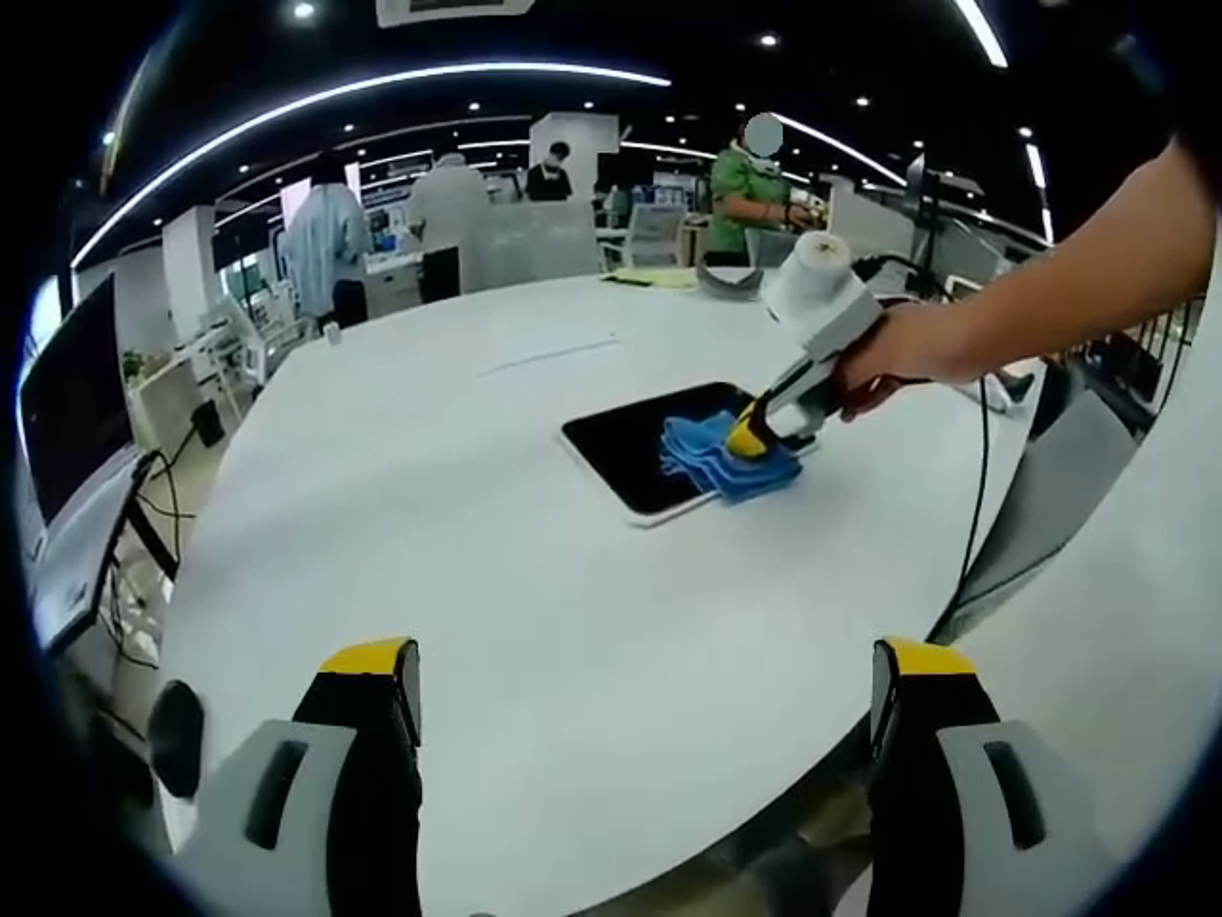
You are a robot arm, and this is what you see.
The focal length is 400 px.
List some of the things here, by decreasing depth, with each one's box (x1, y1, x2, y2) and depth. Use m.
black monitor: [598, 149, 655, 191]; 3.889 m
gray office chair: [601, 204, 687, 269]; 2.643 m
yellow paper: [609, 267, 697, 290]; 1.106 m
black tablet: [561, 382, 752, 516]; 0.393 m

